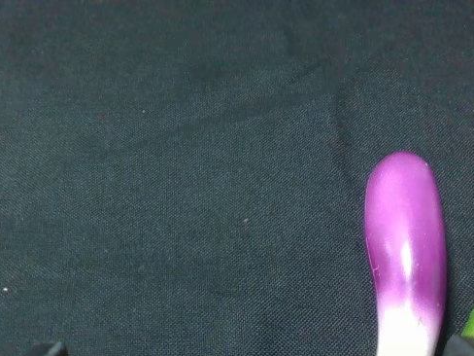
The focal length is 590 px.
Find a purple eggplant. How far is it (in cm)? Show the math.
Location: (405, 228)
Edge pixels: (376, 301), (444, 301)
Span in the image = 444 − 376 = 68 px
Actual span ≈ 4.0 cm
Depth = focal length × actual span / span in the image = 590 × 4.0 / 68 = 34.7 cm
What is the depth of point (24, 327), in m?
0.383
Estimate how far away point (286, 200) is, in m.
0.429
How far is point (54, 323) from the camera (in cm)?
38.4
